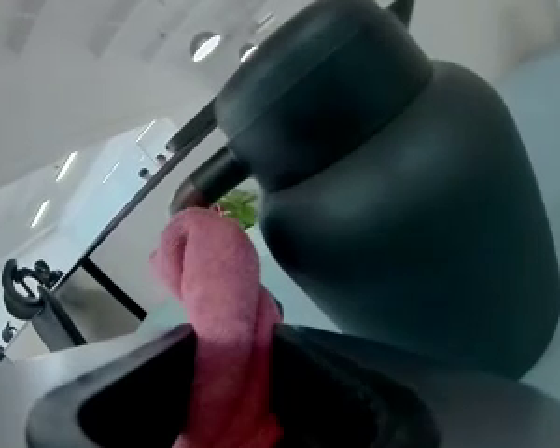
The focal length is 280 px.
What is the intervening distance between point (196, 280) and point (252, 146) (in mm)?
56

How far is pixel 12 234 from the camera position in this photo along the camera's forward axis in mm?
4184

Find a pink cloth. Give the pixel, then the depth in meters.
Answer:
(210, 275), 0.096 meters

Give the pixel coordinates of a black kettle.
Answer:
[419, 211]

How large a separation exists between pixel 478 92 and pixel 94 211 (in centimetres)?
675.5

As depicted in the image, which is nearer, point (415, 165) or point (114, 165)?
point (415, 165)

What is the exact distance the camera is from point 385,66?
0.282 feet

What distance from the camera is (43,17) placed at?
196.2 cm

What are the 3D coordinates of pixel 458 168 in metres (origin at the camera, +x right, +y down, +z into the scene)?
(0.060, -0.017, 0.087)

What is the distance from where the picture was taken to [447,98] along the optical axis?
89mm

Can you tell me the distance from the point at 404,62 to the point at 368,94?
0.020 m

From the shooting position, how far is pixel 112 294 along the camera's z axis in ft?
2.529

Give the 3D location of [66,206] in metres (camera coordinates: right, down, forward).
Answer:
(-4.852, -0.278, 5.352)

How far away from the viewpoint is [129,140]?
4.775 meters

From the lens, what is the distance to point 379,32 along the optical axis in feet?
0.277

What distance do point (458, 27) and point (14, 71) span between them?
4002mm

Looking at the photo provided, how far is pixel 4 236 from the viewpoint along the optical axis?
158.73 inches

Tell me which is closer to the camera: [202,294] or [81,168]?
[202,294]

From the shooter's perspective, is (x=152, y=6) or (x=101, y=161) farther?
(x=101, y=161)
